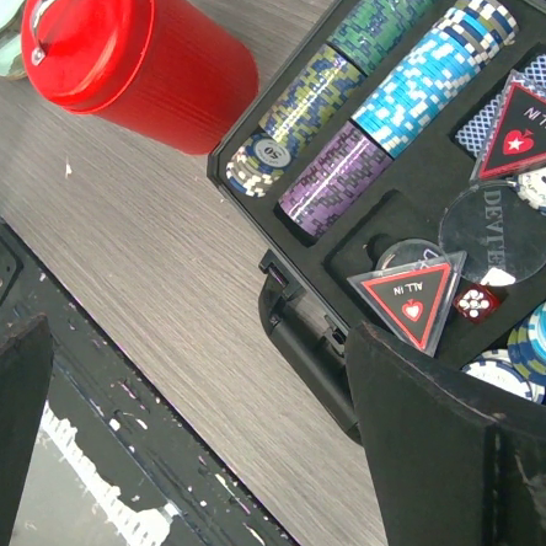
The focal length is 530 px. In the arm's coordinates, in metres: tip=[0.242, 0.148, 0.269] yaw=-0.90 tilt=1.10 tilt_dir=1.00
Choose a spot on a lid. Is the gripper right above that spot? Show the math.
Lid: pixel (92, 33)
Going straight down, the gripper lands at: (401, 333)
Gap right in the picture ≈ -0.139 m
Gap up in the picture ≈ 0.184 m
Picture right, in the arm's axes = (cos(yaw), sin(yaw)) = (cos(-0.90), sin(-0.90)) = (0.622, -0.783)
Picture up, in the arm's axes = (-sin(yaw), cos(yaw)) = (0.783, 0.622)
Move = gap right × picture right + gap up × picture up = -0.139 × (0.622, -0.783) + 0.184 × (0.783, 0.622) = (0.058, 0.223) m
New position = tip + move = (0.242, 0.148) + (0.058, 0.223) = (0.300, 0.371) m
Length of the move = √(0.058² + 0.223²) = 0.230 m
Lined up (within 0.02 m)? 0.230 ≥ 0.02, so no
